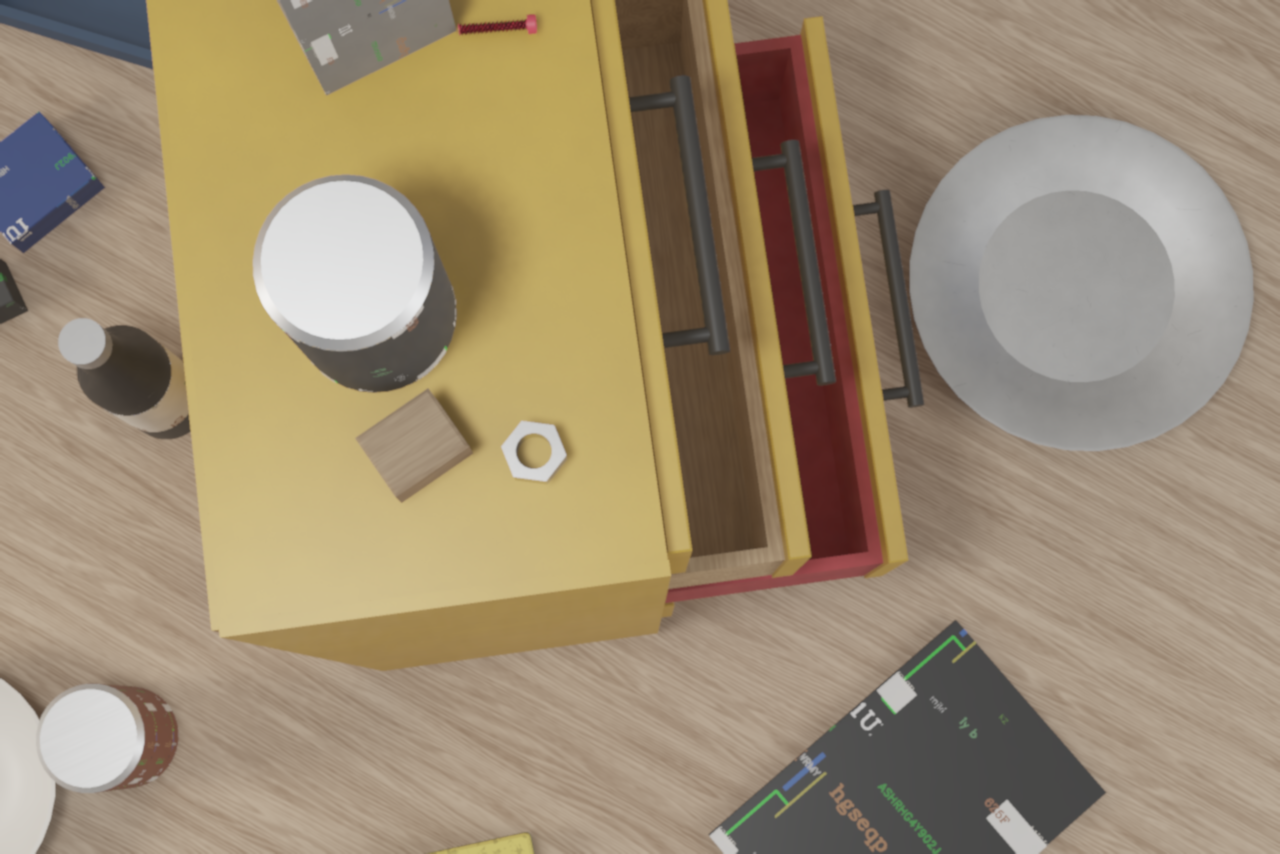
From the viewpoint of this photo, the can at (356, 282) is 79 cm away.
In camera coordinates, the bottle at (129, 376) has a depth of 130 cm.
Seen from the camera, the spot at pixel (89, 429) lies at a depth of 147 cm.
